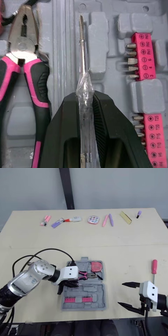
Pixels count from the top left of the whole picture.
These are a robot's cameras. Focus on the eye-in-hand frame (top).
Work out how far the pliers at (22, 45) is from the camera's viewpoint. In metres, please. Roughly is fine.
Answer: about 0.12 m
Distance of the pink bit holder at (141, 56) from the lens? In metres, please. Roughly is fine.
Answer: about 0.13 m
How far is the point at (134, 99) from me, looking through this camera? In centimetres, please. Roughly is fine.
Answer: about 12 cm
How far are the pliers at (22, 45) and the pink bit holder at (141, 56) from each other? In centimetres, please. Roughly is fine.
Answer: about 11 cm
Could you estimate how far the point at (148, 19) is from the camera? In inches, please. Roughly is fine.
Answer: about 5 in
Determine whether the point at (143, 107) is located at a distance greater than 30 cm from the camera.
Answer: no
